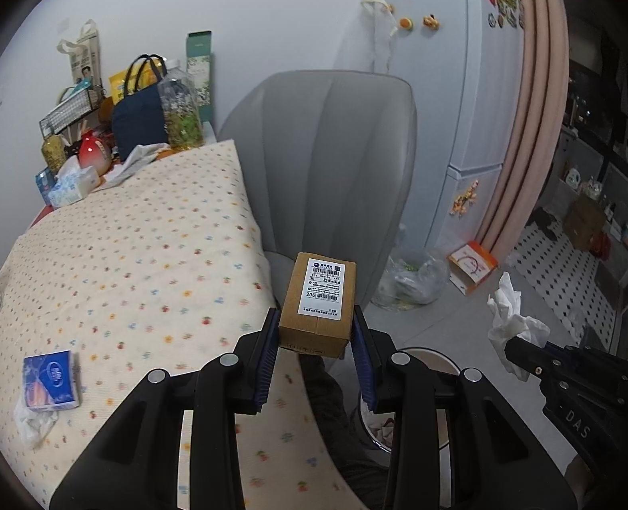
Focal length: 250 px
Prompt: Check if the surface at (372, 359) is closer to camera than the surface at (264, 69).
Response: yes

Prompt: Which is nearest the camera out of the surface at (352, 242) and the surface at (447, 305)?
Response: surface at (352, 242)

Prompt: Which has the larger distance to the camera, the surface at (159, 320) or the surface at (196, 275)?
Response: surface at (196, 275)

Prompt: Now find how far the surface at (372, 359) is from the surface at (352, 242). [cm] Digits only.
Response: 36.2

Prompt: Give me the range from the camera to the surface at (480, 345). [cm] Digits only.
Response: 84.6

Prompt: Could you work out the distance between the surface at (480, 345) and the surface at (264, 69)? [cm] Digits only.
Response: 144.3

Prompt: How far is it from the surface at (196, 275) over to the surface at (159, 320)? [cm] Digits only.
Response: 5.7

